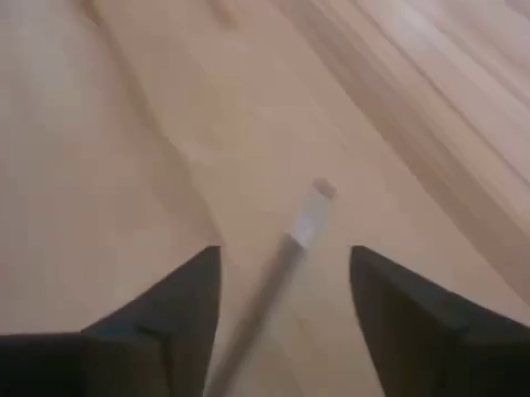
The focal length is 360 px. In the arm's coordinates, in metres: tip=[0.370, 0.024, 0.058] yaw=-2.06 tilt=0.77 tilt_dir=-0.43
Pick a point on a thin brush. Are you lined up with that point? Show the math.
Thin brush: pixel (286, 256)
Where the gripper would land, going straight down: (284, 297)
Gap right in the image ≈ 0.001 m
Gap up in the image ≈ 0.021 m
Image right, in the arm's axes = (cos(yaw), sin(yaw)) = (cos(-2.06), sin(-2.06)) = (-0.470, -0.883)
Image up, in the arm's axes = (-sin(yaw), cos(yaw)) = (0.883, -0.470)
Move = gap right · image right + gap up · image up = 0.001 · (-0.470, -0.883) + 0.021 · (0.883, -0.470) = (0.018, -0.011) m
New position = tip + move = (0.370, 0.024) + (0.018, -0.011) = (0.388, 0.013) m
Length of the move = √(0.018² + (-0.011)²) = 0.021 m
Lined up (within 0.02 m)? 0.021 ≥ 0.02, so no
